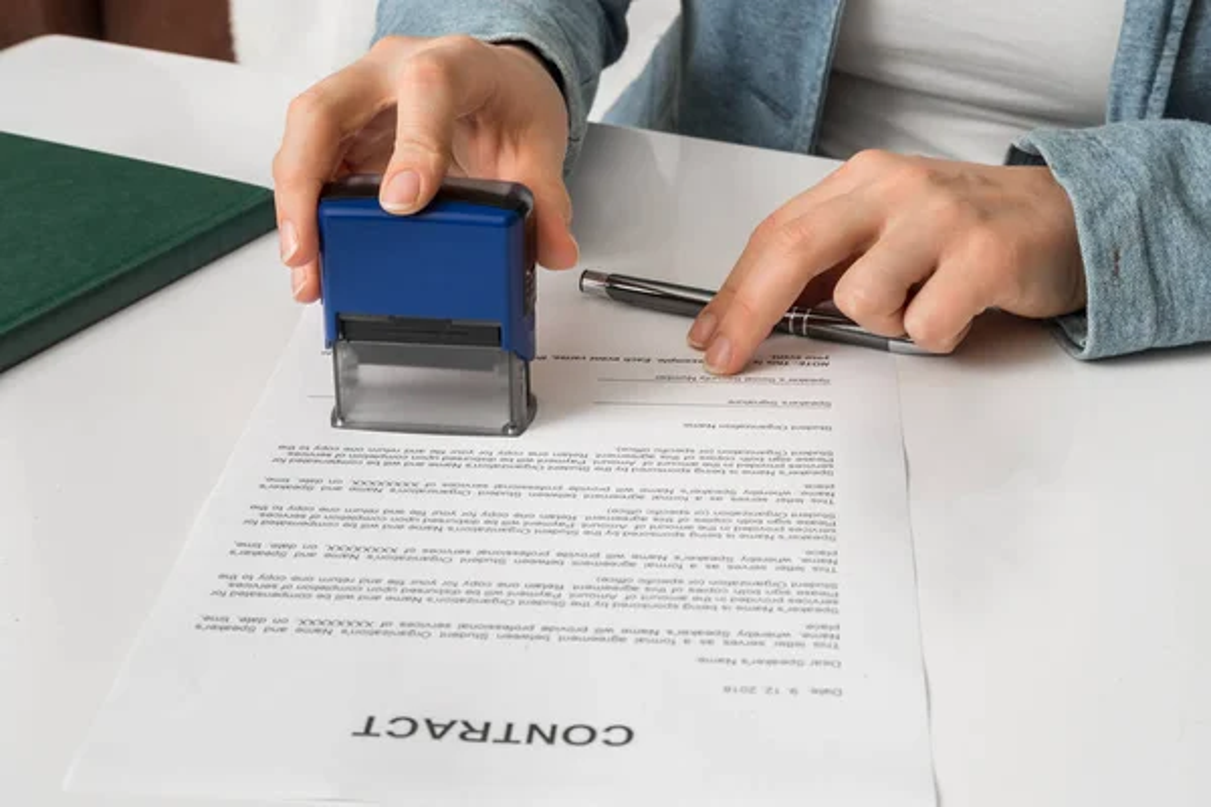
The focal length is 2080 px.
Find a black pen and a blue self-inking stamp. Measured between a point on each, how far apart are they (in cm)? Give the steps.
Black pen: pixel (701, 297), depth ≈ 76.6 cm
Blue self-inking stamp: pixel (430, 307), depth ≈ 67.0 cm
Difference across the image ≈ 9.2 cm
Depth difference = 76.6 - 67.0 = 9.6 cm
Distance = sqrt(difference across the image^2 + depth difference^2) = sqrt(9.2^2 + 9.6^2) = 13.3 cm
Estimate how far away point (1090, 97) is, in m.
0.96
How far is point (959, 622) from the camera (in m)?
0.62
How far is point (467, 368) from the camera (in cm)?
68.7
